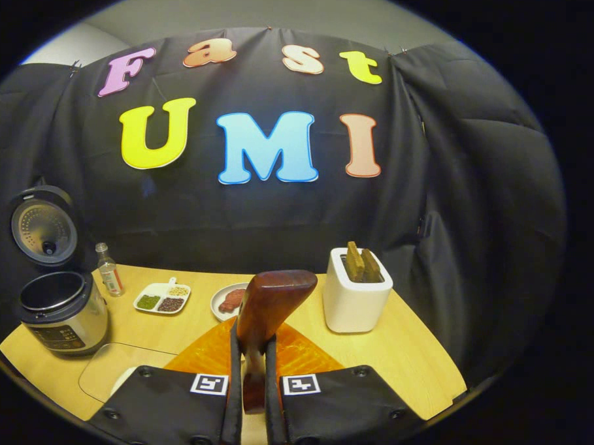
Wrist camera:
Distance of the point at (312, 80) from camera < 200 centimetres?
Yes

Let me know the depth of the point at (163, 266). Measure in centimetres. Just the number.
72.4

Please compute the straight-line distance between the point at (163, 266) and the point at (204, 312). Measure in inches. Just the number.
16.3

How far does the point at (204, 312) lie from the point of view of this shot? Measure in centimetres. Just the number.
46.6

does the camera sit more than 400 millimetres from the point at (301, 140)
Yes

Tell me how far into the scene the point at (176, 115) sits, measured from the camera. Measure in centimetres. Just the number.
59.5

